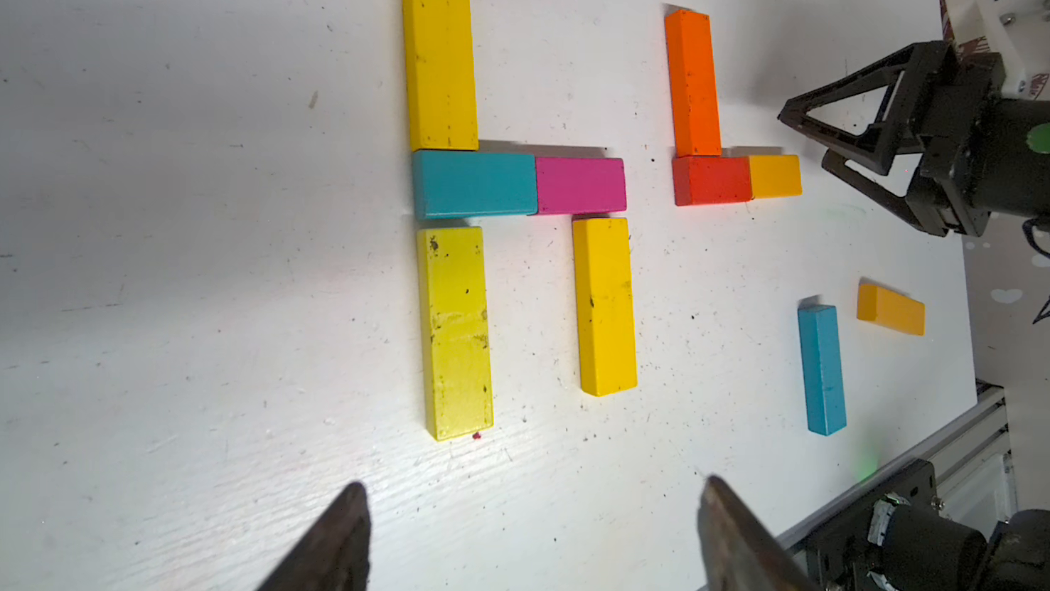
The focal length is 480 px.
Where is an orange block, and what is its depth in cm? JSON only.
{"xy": [686, 25], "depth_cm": 30.7}
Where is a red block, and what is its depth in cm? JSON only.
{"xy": [710, 179], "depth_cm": 30.8}
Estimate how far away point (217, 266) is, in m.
0.184
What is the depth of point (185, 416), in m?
0.177
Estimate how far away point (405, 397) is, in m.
0.217
